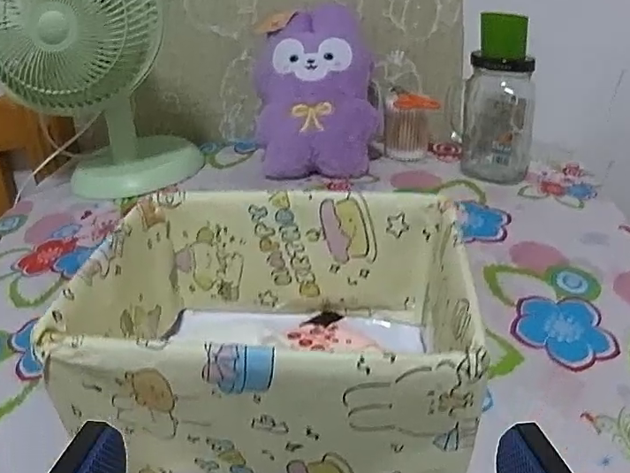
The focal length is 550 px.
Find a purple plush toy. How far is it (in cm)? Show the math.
Pixel: (315, 123)
Edges: (257, 92), (368, 89)
Size in pixels = √((368 − 257)² + (92 − 89)²) = 111 px
Real size ≈ 12.6 cm
Distance from the camera = focal length × real size ÷ size in pixels = 550 × 12.6 ÷ 111 = 62.4 cm
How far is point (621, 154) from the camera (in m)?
0.665
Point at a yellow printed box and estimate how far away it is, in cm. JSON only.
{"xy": [380, 426], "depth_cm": 21.5}
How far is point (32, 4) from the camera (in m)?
0.432
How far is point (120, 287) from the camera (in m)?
0.292
